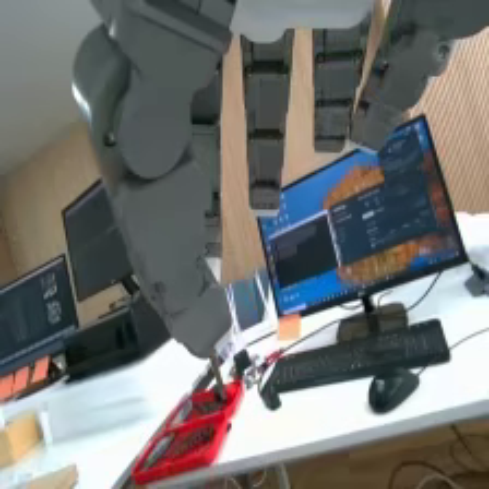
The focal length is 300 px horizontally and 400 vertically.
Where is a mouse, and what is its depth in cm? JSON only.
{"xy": [389, 389], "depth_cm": 55.4}
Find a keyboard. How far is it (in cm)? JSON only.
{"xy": [422, 343], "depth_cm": 66.8}
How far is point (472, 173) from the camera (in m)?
2.05
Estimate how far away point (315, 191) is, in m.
0.95
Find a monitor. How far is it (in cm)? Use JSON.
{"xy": [38, 311], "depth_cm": 134.5}
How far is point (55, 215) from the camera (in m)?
3.63
